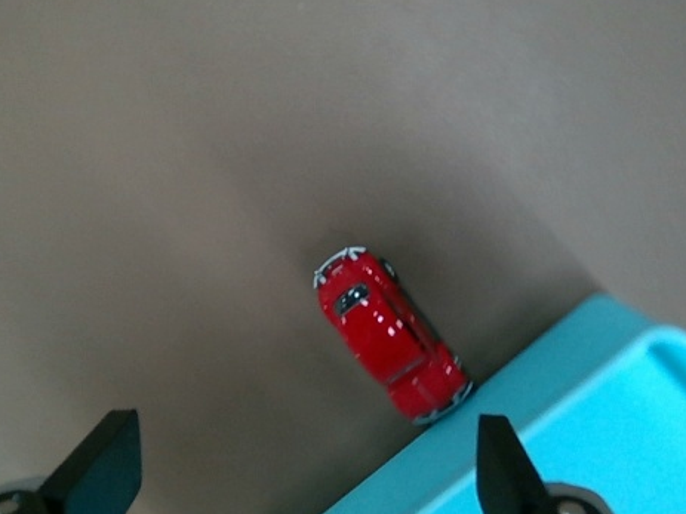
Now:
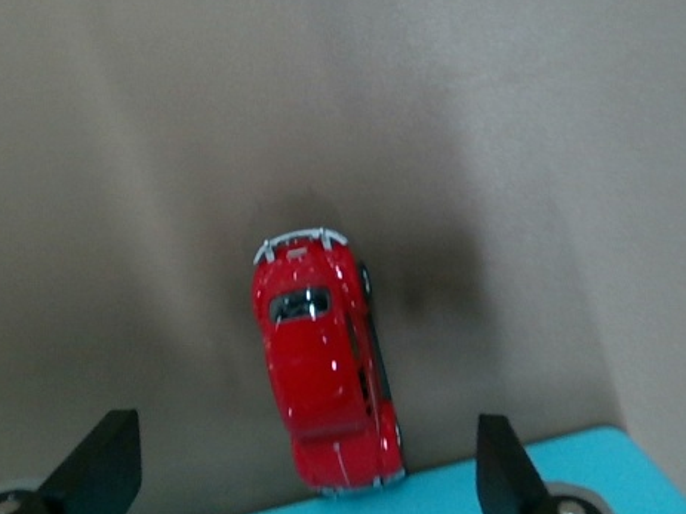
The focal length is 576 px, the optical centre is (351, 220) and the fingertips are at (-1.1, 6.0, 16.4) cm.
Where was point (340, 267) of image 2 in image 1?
[368, 267]
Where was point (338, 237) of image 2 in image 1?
[359, 249]
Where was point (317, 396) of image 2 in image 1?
[385, 352]
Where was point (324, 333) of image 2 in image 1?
[376, 312]
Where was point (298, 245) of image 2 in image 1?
[336, 264]
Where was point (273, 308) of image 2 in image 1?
[337, 311]
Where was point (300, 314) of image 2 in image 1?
[354, 306]
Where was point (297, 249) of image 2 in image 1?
[336, 267]
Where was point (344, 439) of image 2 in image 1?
[418, 374]
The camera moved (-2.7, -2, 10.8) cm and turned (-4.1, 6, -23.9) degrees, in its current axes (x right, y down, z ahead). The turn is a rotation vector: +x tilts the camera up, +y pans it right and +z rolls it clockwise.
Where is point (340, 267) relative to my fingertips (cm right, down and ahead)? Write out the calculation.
Same point in image 1: (368, 267)
Lens distortion: small
With the camera's turn undone = (368, 267) rotated by (4.1, -6, 23.9) degrees = (297, 217)
Shift in y = 217 − 267 = -50 px
Pixels from centre = 217 − 220 = -3 px
Depth = (focal length × move down − pixels from centre × move ahead) / shift = (576 × (-2) − (-3) × 10.8) / (-50) = (-1152 − (-32.4)) / (-50) = -1119.6 / (-50) = 22.4 cm
Right of the camera = (x − centre x) × depth / focal length = (340 − 351) × 22.4 / 576 = -0.4 cm
Down from the camera = (y − centre y) × depth / focal length = (267 − 220) × 22.4 / 576 = 1.8 cm
Offset = (right, down, depth) − fingertips = (-0.4, 1.8, 22.4) − (-1.1, 6.0, 16.4) = (0.7, -4.2, 6.0) cm
Between the fingers? no
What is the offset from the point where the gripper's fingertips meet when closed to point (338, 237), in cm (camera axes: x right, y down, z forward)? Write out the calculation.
Same point in image 1: (359, 249)
Lens distortion: small
With the camera's turn undone = (359, 249) rotated by (4.1, -6, 23.9) degrees = (296, 197)
Shift in x = 296 − 338 = -42 px
Pixels from centre = 296 − 351 = -55 px
Depth = (focal length × move right − pixels from centre × move ahead) / shift = (576 × (-2.7) − (-55) × 10.8) / (-42) = (-1555.2 − (-594)) / (-42) = -961.2 / (-42) = 22.9 cm
Right of the camera = (x − centre x) × depth / focal length = (338 − 351) × 22.9 / 576 = -0.5 cm
Down from the camera = (y − centre y) × depth / focal length = (237 − 220) × 22.9 / 576 = 0.7 cm
Offset = (right, down, depth) − fingertips = (-0.5, 0.7, 22.9) − (-1.1, 6.0, 16.4) = (0.6, -5.3, 6.5) cm
Between the fingers? no
